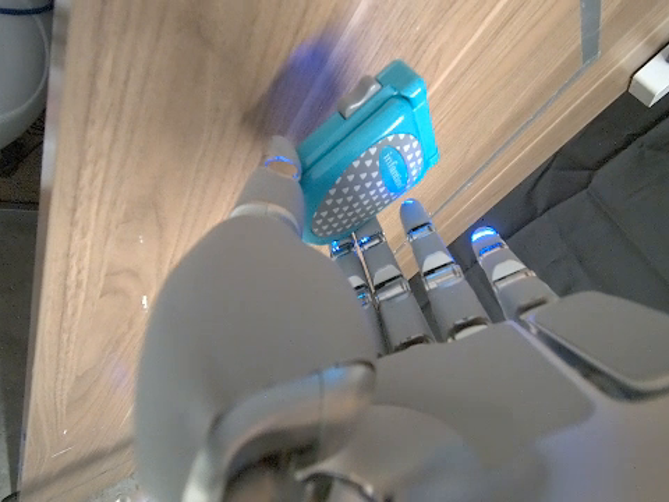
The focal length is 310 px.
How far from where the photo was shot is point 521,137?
0.446 meters

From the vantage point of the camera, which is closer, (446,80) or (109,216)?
(109,216)

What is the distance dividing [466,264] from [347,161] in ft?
2.543

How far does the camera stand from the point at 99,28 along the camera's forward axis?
11.6 centimetres

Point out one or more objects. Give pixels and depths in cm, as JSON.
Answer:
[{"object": "turquoise phone", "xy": [365, 145], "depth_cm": 12.1}]

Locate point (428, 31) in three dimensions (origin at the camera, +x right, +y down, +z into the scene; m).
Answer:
(0.059, -0.127, 0.201)

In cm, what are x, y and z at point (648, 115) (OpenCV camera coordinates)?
(60.6, -23.9, 60.5)

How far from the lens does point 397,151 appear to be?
12.5cm

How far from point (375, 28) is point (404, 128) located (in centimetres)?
9.1

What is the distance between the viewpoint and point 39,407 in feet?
0.969

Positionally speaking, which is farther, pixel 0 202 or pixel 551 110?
pixel 0 202

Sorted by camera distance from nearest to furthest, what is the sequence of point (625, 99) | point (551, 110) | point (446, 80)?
1. point (446, 80)
2. point (551, 110)
3. point (625, 99)

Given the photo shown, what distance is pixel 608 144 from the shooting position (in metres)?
0.643

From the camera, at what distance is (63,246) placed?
0.175m

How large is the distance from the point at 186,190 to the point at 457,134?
0.272 m

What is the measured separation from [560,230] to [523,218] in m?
0.080

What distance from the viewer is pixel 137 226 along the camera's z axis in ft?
0.632

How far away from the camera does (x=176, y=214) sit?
0.202 metres
